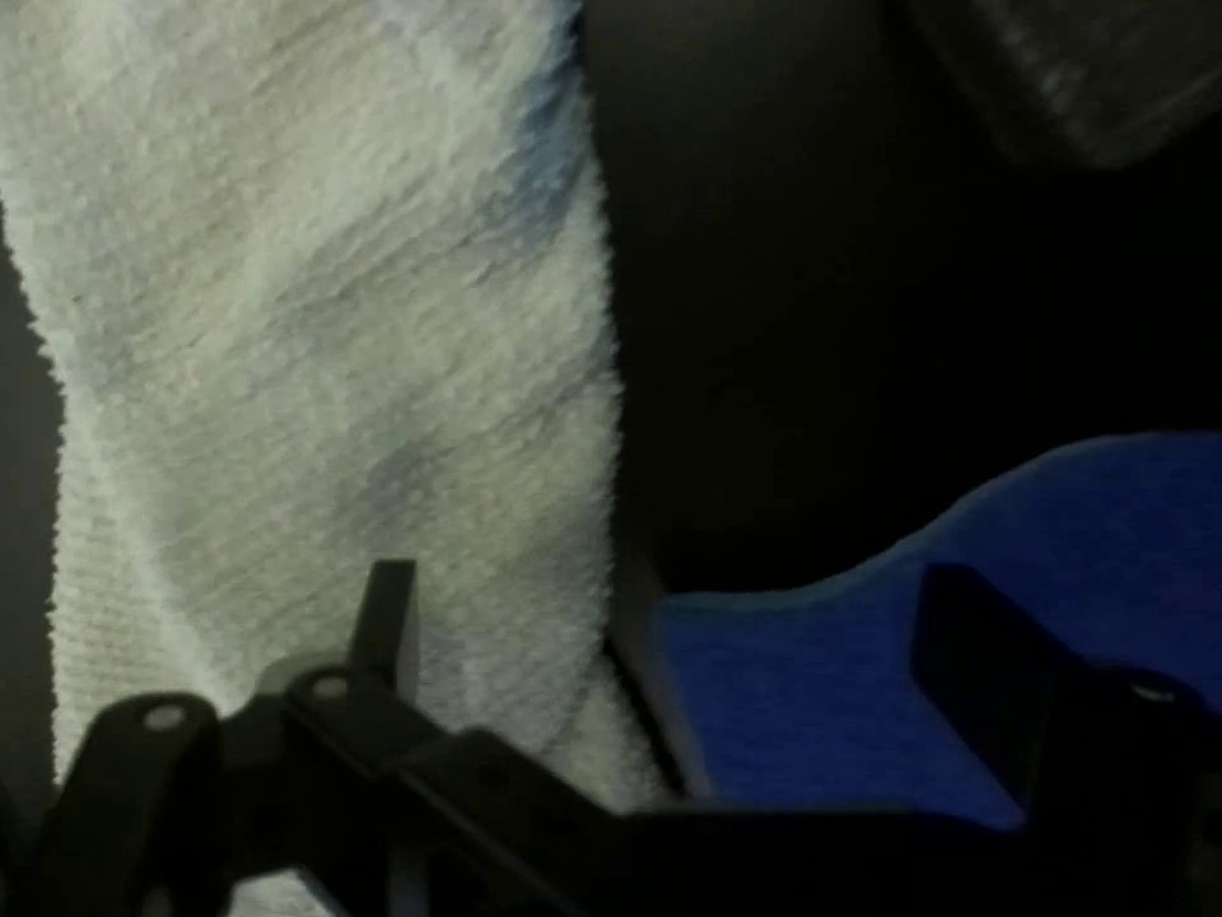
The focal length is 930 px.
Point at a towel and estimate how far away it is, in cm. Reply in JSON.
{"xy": [293, 170], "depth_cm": 16.7}
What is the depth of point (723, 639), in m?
0.19
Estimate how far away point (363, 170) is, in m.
0.16
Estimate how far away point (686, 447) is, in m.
0.19
